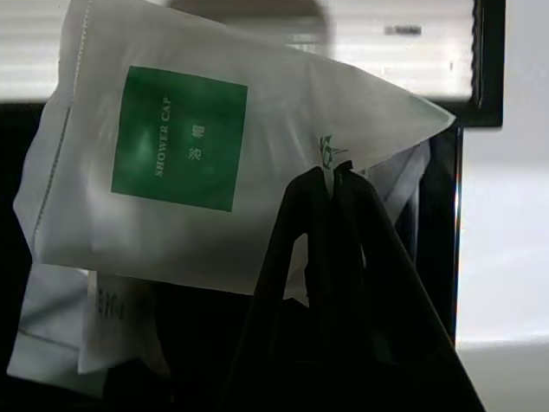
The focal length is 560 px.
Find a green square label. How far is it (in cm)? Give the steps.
Pixel: (183, 110)
Edge pixels: (118, 128), (241, 148)
Apparent span = sqrt((241 - 118)**2 + (148 - 128)**2) = 125 px
True span ~ 3.2 cm
Depth = focal length * true span / apparent span = 560 * 3.2 / 125 = 14.3 cm
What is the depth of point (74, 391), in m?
0.225
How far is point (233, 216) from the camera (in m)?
0.146
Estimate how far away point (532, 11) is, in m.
0.365
